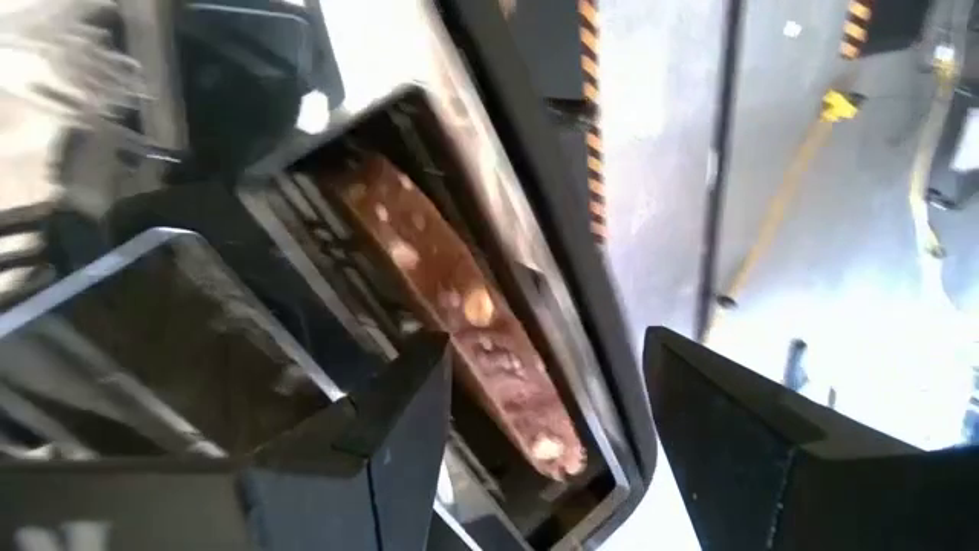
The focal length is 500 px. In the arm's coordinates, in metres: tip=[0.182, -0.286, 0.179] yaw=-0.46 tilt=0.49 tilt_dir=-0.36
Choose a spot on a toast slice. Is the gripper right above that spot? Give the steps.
Toast slice: pixel (458, 345)
Where the gripper would land: (519, 343)
Error right in the picture ≈ -0.015 m
Error up in the picture ≈ 0.003 m
Picture right, in the arm's axes = (cos(yaw), sin(yaw)) = (cos(-0.46), sin(-0.46)) = (0.896, -0.444)
Picture up, in the arm's axes = (-sin(yaw), cos(yaw)) = (0.444, 0.896)
Move = error right · picture right + error up · picture up = -0.015 · (0.896, -0.444) + 0.003 · (0.444, 0.896) = (-0.012, 0.009) m
Target = tip + move = (0.182, -0.286) + (-0.012, 0.009) = (0.170, -0.277) m
Distance to move = √((-0.012)² + 0.009²) = 0.015 m
Lined up (within 0.02 m)? 0.015 < 0.02, so yes
